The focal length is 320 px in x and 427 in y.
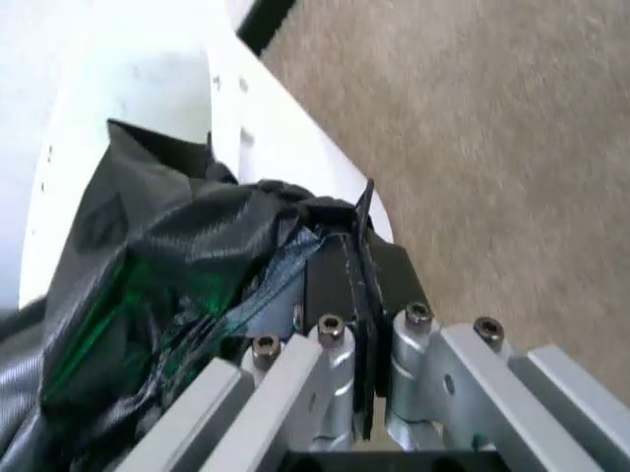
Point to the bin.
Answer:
[149,88]

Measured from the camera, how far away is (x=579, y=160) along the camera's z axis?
0.263 metres

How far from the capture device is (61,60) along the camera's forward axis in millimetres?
415

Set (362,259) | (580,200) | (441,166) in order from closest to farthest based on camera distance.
(362,259) → (580,200) → (441,166)

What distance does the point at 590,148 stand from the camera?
25.9 cm

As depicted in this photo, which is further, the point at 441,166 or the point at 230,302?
the point at 441,166

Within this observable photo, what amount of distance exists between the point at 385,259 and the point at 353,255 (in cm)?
1.2

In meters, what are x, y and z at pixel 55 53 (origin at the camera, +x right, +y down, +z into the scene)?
(-0.332, -0.180, 0.408)

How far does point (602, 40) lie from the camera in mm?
262

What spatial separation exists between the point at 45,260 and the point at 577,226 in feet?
1.469

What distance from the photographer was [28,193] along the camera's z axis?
1.670 ft

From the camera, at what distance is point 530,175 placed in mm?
283

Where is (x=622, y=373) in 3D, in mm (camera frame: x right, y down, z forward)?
(229, 74, 232)

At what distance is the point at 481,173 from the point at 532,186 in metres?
0.043

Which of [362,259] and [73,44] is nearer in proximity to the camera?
[362,259]

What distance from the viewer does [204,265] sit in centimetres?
10.9

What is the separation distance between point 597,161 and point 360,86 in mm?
247

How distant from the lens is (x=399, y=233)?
0.353m
